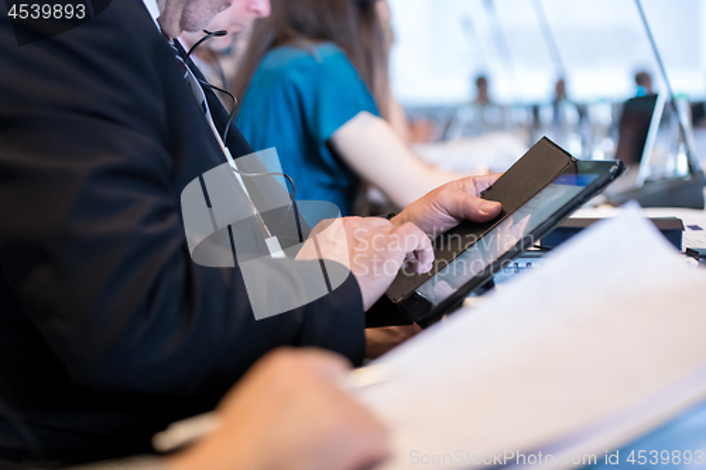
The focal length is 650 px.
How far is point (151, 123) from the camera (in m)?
0.49
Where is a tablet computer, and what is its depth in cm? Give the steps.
Position in the image: (504, 240)
Endpoints: (405, 314), (617, 161)
Size in the image = sqrt((617 - 405)**2 + (314 - 161)**2) = 261 px
Real size ~ 22.0 cm
Depth = focal length * real size / size in the image = 650 * 22.0 / 261 = 54.8 cm
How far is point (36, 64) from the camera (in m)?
0.45
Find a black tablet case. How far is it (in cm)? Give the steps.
Position in the image: (500, 192)
Endpoints: (390, 299), (561, 148)
Size in the image = sqrt((561 - 390)**2 + (299 - 148)**2) = 228 px
Real size ~ 21.0 cm
Depth = focal length * real size / size in the image = 650 * 21.0 / 228 = 59.9 cm
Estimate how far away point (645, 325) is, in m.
0.38
